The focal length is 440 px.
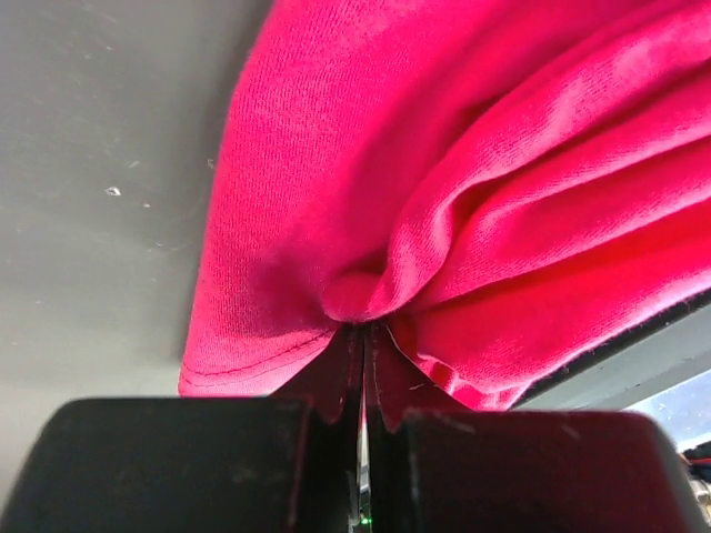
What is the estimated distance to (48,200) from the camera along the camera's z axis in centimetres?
8.7

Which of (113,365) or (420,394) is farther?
(113,365)

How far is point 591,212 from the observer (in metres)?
0.09

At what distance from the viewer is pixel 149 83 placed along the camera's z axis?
7.5cm

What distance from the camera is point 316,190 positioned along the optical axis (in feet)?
0.32

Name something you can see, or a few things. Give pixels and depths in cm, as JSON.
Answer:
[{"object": "hem", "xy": [247, 380], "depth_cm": 13.5}]

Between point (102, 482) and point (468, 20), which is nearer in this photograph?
point (102, 482)

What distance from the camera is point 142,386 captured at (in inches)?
5.93

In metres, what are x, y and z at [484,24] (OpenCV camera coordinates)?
(0.022, -0.043, 0.077)

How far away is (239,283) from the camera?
0.11 metres

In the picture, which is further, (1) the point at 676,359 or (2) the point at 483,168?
(1) the point at 676,359

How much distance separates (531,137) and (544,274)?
0.03 metres

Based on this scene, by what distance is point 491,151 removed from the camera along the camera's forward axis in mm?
81

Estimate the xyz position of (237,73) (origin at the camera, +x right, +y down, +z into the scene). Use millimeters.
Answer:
(-22, -35, 78)

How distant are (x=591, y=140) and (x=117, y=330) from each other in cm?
12.8

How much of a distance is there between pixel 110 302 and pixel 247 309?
37mm

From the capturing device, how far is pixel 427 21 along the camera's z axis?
7.4 cm

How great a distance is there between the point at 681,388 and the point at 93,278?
0.39m
